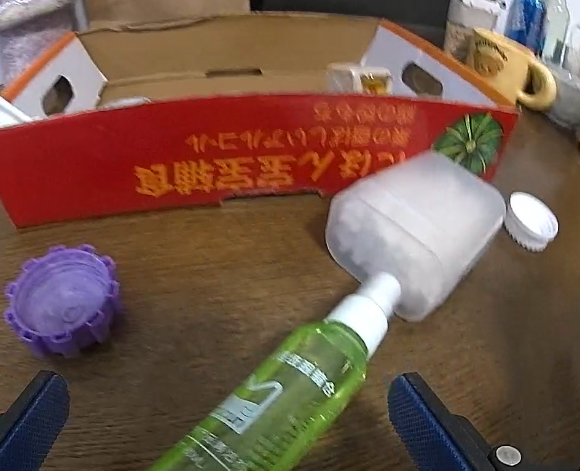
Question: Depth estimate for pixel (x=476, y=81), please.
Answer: 24.0 centimeters.

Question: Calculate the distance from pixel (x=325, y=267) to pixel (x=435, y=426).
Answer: 11.2 centimeters.

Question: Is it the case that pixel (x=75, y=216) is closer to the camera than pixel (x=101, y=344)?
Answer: No.

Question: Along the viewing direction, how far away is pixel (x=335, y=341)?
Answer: 12.2 centimeters.

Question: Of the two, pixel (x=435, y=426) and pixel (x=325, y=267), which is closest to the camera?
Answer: Pixel (x=435, y=426).

